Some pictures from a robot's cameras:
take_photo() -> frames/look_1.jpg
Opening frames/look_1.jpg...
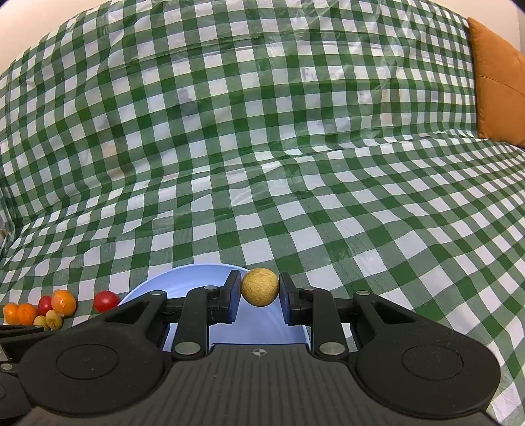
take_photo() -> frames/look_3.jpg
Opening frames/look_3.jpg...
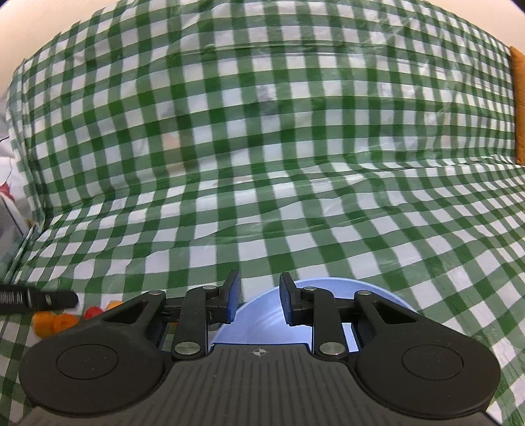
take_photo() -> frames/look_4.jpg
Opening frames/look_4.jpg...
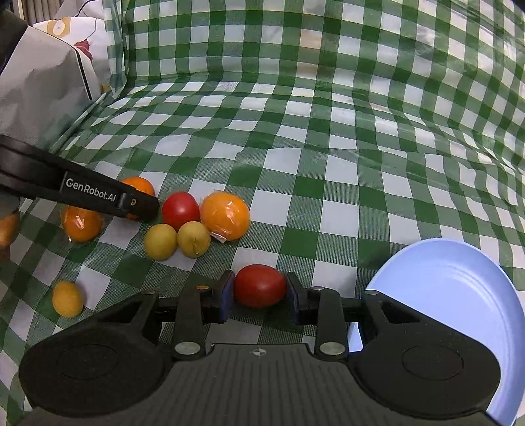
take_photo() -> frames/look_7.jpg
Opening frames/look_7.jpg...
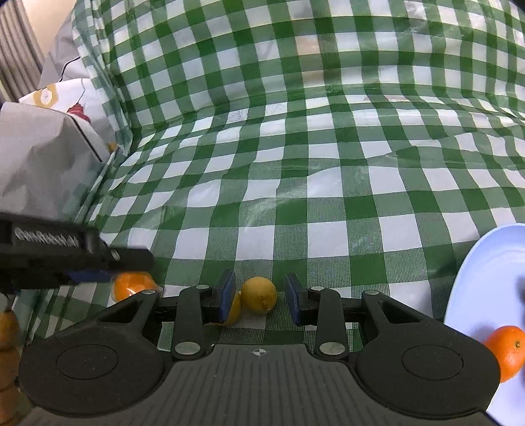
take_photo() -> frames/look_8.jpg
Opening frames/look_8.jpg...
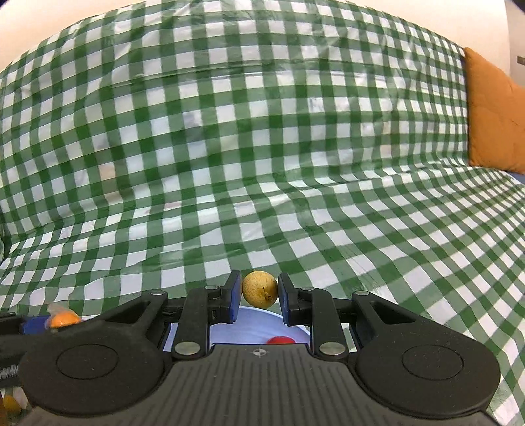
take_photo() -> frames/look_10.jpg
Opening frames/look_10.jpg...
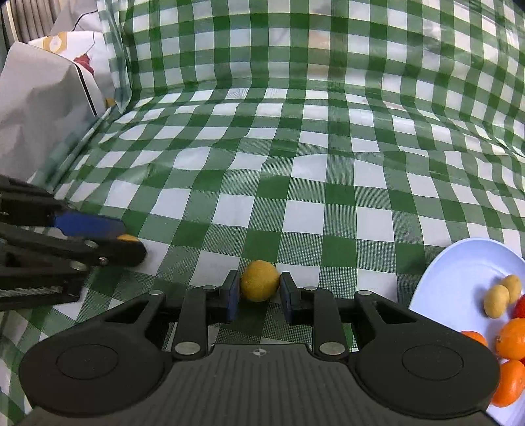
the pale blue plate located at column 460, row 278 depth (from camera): 14 cm
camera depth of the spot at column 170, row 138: 28 cm
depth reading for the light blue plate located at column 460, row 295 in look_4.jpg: 15 cm
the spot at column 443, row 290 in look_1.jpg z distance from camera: 20 cm
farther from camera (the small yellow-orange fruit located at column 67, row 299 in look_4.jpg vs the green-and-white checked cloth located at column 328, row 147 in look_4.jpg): the green-and-white checked cloth
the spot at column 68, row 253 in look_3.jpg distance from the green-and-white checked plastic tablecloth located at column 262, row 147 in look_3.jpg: 39 cm
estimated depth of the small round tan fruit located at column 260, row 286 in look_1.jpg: 12 cm
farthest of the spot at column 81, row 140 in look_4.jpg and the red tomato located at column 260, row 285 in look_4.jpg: the spot at column 81, row 140 in look_4.jpg
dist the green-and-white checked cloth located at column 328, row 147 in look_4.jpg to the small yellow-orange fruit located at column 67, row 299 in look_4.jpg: 28 cm
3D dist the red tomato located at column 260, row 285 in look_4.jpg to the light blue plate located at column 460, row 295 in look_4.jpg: 17 cm
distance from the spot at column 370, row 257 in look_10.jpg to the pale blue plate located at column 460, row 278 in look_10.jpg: 8 cm
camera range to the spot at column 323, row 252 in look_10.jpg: 18 cm
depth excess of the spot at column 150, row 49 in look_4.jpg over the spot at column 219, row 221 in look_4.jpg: 16 cm
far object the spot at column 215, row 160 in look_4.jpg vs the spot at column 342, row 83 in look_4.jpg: the spot at column 342, row 83 in look_4.jpg
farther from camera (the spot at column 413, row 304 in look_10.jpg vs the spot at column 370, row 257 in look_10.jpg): the spot at column 370, row 257 in look_10.jpg
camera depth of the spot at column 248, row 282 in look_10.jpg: 14 cm
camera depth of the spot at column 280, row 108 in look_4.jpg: 30 cm
